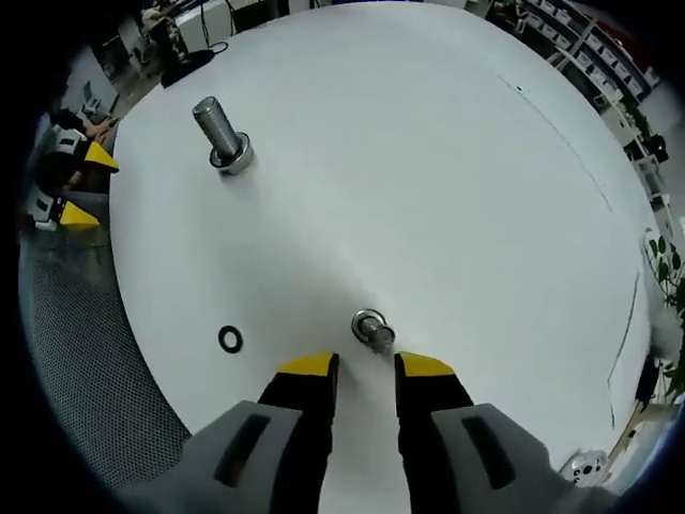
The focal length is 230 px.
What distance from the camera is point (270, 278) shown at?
140mm

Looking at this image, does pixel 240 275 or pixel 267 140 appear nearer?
pixel 240 275

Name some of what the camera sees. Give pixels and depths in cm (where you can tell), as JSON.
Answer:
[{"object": "large stud", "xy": [224, 134], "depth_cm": 12.2}, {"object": "washer", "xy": [230, 341], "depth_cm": 12.9}, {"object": "smaller bolt", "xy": [370, 327]}, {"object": "table", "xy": [450, 162], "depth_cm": 16.9}]

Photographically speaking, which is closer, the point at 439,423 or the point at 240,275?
the point at 439,423

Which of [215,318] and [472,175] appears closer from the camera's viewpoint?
[215,318]

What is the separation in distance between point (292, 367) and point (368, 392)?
65 millimetres

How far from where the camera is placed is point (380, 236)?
0.15 m

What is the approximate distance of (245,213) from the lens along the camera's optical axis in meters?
0.15

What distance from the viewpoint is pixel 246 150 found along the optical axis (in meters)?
0.14

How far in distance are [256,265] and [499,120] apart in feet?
0.96

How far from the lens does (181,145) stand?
168mm

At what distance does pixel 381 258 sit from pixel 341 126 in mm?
120

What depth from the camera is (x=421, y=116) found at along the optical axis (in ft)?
0.59

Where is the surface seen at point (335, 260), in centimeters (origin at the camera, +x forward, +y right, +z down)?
(14.5, -1.4, 0.4)

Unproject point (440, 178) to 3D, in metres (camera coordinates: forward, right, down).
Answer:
(0.164, 0.066, -0.061)

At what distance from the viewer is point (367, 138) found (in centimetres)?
17.0

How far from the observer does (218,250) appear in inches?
5.64

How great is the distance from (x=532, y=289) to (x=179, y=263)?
290 mm
